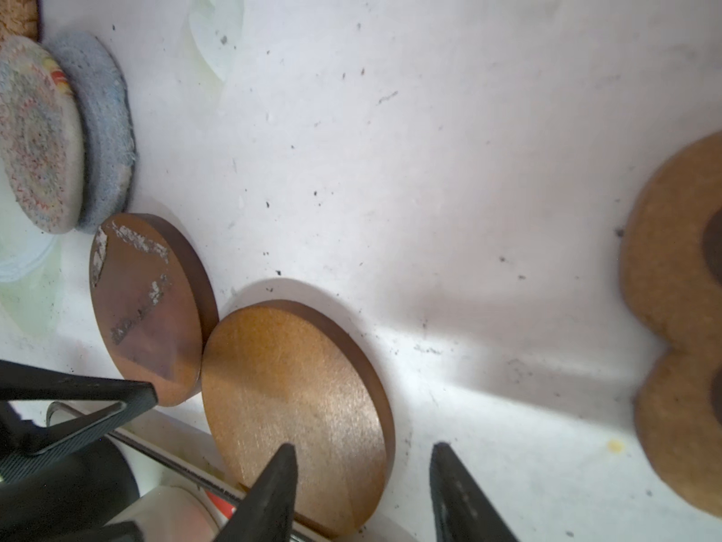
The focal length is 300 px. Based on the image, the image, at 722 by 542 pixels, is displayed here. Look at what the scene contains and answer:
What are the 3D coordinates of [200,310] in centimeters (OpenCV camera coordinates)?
(-8.4, 2.0, 15.8)

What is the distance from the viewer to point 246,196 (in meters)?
0.144

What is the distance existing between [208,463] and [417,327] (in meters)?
0.176

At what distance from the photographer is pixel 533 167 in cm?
9.2

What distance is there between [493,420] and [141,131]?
0.217 metres

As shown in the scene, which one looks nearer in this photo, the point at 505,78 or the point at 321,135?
the point at 505,78

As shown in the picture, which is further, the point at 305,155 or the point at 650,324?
the point at 305,155

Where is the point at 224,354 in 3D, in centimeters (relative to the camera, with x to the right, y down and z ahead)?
(-6.9, 4.0, 15.2)

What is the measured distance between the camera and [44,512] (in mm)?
195

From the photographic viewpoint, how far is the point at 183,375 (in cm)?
17.1

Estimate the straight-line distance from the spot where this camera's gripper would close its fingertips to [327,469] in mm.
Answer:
53

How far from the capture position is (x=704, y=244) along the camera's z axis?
0.240 ft

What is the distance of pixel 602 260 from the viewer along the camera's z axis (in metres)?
0.087

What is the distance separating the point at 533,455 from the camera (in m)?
0.103

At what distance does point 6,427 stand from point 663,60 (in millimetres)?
274

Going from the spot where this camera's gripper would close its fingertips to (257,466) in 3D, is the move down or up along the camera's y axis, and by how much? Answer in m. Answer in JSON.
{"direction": "down", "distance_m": 0.042}

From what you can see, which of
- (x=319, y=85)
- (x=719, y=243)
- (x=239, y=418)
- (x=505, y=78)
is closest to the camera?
(x=719, y=243)

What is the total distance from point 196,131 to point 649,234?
180 millimetres

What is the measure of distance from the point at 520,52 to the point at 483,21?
0.047 feet

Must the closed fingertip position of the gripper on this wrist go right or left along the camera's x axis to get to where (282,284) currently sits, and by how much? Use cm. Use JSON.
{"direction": "left", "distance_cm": 3.7}

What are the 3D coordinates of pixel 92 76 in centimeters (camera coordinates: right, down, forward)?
(-14.3, -9.7, 16.9)

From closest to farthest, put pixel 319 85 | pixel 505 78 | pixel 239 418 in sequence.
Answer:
pixel 505 78 → pixel 319 85 → pixel 239 418

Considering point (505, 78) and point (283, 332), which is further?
point (283, 332)

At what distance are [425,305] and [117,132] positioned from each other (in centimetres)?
18.5

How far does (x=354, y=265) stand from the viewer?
0.124 m

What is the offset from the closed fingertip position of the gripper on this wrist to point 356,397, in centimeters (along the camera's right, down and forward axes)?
(-0.1, -0.8, 2.8)

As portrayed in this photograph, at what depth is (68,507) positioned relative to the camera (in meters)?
0.203
